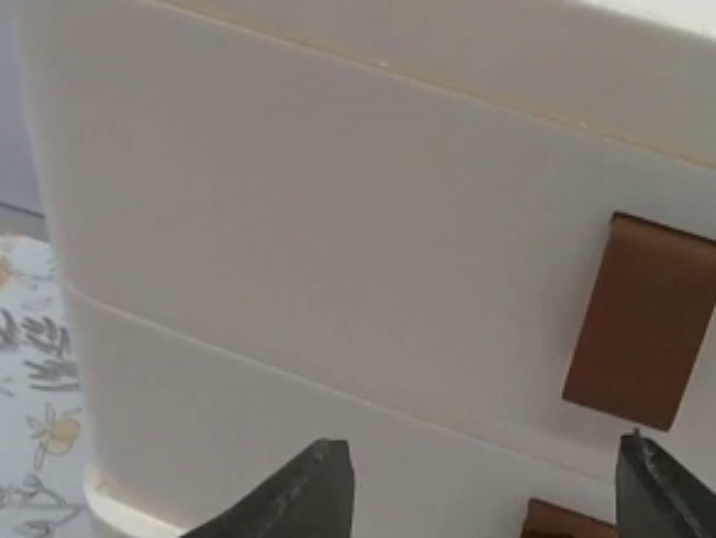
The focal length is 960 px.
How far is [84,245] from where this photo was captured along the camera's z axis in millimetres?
209

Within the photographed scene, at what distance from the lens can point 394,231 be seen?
16.9 centimetres

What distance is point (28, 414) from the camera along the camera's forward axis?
394 mm

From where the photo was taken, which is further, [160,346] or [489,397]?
[160,346]

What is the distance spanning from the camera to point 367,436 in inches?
8.09

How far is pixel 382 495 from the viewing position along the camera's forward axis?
8.48 inches

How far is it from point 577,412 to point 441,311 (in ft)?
0.10

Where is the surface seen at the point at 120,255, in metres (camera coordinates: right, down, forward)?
(-0.048, -0.002, 0.205)

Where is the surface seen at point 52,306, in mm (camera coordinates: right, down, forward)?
(-132, 18, 442)

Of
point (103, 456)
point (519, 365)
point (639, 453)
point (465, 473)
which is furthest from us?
point (103, 456)

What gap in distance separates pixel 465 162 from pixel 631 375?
4.4cm

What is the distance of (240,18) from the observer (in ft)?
0.52

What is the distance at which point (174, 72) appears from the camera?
171mm

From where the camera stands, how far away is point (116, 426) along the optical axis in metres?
0.24

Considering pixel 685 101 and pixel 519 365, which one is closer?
pixel 685 101

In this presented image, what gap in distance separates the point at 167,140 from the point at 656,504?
0.11m

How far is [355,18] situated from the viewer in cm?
15.0

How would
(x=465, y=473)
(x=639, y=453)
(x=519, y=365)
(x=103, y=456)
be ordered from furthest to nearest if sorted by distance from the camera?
(x=103, y=456), (x=465, y=473), (x=519, y=365), (x=639, y=453)

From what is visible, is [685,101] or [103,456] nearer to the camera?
[685,101]

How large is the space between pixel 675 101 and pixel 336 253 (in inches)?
2.71

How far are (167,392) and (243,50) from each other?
95 millimetres

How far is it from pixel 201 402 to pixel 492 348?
79 mm

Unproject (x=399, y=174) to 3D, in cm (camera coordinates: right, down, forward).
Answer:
(0.7, -1.5, 16.2)
